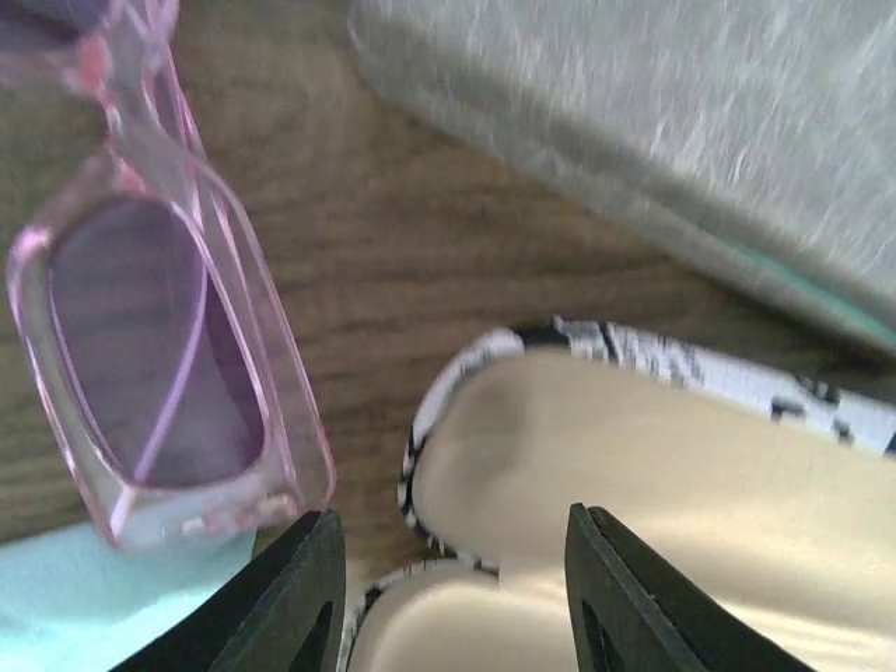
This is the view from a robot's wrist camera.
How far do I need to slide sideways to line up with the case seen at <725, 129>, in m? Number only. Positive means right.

0.048

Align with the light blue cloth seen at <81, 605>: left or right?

left

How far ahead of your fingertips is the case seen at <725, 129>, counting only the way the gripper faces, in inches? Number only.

1.3

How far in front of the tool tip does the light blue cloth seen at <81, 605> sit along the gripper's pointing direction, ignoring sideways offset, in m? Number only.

0.006

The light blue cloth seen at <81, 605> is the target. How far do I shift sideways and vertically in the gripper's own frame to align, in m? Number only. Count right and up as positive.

[-0.076, -0.024]

